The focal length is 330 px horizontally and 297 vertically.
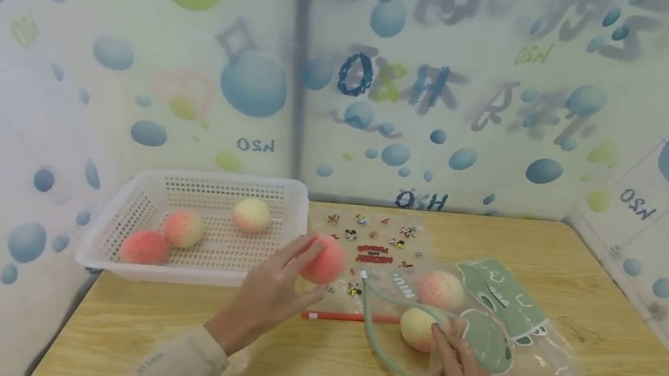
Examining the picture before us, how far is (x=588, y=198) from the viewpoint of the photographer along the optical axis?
0.778 metres

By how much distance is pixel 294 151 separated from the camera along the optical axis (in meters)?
0.707

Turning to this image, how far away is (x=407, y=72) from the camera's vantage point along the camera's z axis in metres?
0.602

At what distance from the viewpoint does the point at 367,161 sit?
732 millimetres

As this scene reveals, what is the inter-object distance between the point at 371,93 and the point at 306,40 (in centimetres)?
16.1

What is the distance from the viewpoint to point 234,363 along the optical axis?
0.462 m

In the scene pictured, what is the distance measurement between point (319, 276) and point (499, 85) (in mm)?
501

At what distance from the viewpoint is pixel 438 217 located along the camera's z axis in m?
0.801

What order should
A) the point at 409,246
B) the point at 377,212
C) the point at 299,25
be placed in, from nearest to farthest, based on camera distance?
1. the point at 299,25
2. the point at 409,246
3. the point at 377,212

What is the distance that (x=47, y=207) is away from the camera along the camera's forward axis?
0.456m

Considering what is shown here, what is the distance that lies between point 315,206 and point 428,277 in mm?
309

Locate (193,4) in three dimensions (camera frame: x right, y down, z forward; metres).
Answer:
(-0.215, -0.310, 0.499)

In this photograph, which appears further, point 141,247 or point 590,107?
point 590,107

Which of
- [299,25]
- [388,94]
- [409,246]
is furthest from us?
[409,246]

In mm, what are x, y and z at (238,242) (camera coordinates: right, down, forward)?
(-197, 125, 664)

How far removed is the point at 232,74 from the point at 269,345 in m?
0.506

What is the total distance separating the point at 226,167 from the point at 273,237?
0.202 m

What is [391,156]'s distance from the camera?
0.719 m

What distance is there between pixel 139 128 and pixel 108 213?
8.22 inches

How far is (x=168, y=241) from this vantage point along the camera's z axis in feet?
1.926

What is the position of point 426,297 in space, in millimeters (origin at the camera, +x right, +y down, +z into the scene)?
(154, 205, 557)

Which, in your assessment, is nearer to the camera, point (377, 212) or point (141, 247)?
point (141, 247)
